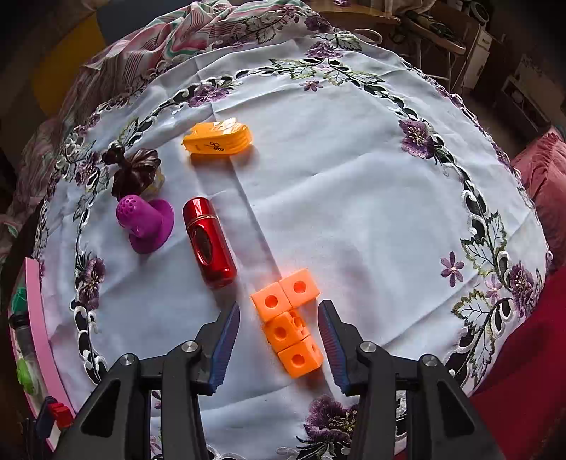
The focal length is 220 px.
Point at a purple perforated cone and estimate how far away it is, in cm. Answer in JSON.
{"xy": [143, 221], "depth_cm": 15.9}
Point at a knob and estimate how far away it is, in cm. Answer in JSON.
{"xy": [133, 170], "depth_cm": 16.6}
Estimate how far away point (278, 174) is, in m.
0.18
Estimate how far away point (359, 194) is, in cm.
16.8
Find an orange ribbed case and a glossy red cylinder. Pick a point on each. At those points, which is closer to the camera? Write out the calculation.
Orange ribbed case: pixel (218, 138), depth ~ 17.9 cm
Glossy red cylinder: pixel (209, 244), depth ~ 14.5 cm
Comparison: 14.5 < 17.9
Answer: glossy red cylinder
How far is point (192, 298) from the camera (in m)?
0.16
